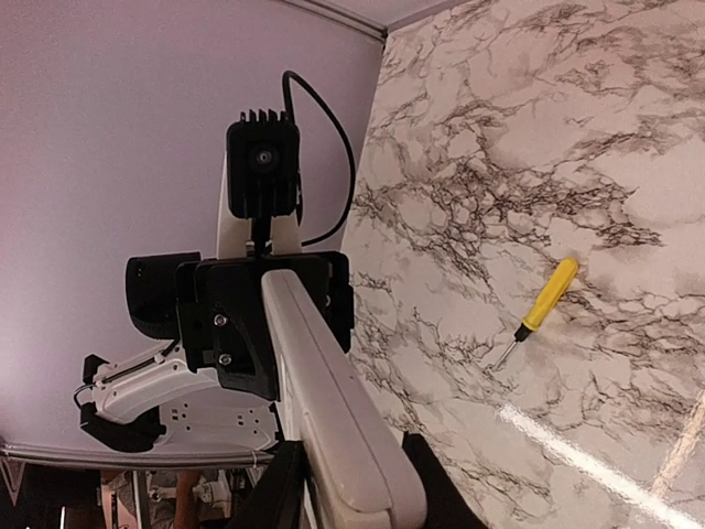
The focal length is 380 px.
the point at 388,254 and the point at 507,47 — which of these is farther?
the point at 388,254

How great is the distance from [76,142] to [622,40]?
80.1 centimetres

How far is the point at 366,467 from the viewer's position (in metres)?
0.062

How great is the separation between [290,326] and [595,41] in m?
0.425

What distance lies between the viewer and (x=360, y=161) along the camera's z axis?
70.5 centimetres

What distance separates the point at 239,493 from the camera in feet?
3.993

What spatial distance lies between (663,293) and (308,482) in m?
0.319

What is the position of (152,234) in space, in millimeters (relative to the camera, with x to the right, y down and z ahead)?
(-350, -50, 635)

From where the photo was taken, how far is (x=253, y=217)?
196 mm

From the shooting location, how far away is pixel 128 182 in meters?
0.595

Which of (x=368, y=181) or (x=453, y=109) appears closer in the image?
(x=453, y=109)

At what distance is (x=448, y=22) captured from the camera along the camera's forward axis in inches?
20.07

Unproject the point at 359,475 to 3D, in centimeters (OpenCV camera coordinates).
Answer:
(0.3, 3.8, 6.1)

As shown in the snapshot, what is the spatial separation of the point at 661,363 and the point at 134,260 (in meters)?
0.431

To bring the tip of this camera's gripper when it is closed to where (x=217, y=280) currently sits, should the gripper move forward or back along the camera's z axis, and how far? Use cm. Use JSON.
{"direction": "forward", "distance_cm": 8.1}

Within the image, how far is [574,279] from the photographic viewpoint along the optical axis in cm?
32.1

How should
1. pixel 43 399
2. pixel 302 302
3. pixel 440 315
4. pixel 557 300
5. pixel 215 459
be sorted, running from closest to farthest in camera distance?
1. pixel 302 302
2. pixel 557 300
3. pixel 440 315
4. pixel 43 399
5. pixel 215 459

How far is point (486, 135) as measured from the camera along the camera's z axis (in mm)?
438

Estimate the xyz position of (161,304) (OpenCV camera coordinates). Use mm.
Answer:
(-134, 32, 257)

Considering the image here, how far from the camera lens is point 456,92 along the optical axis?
48.9cm

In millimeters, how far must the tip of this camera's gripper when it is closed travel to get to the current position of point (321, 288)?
112

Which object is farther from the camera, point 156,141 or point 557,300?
point 156,141

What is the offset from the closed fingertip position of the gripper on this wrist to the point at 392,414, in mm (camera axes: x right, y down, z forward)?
(71, 177, 440)

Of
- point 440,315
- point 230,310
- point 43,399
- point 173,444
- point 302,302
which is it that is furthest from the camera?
point 173,444

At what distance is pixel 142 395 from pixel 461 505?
1.260 feet

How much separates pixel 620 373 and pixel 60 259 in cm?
82.7

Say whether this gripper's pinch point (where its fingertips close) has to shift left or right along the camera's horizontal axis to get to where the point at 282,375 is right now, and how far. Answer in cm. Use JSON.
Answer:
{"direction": "left", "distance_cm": 2.3}
